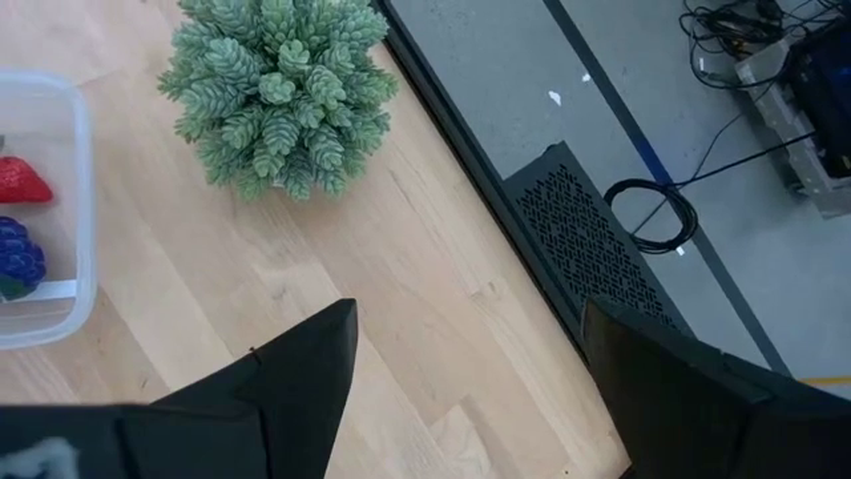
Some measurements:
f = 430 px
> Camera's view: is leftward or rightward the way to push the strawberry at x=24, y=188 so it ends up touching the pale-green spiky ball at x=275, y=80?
rightward
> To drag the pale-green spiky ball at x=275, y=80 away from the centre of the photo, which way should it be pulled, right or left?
left
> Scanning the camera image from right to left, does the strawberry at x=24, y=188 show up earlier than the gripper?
no
